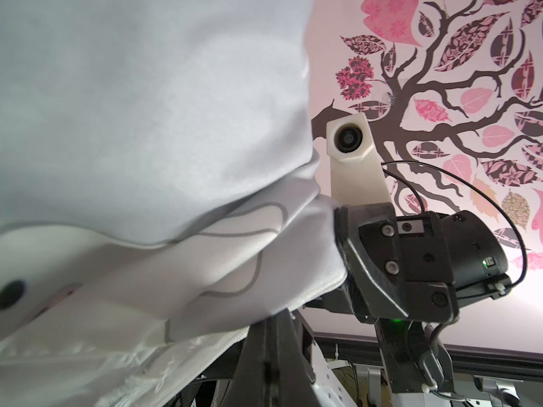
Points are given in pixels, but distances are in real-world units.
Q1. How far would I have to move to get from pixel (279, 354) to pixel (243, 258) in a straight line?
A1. Approx. 1 inch.

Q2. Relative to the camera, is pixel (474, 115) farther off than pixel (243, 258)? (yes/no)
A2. Yes.

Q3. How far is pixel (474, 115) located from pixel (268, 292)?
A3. Approx. 23 inches.

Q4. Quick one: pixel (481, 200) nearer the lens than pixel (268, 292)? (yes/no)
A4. No.

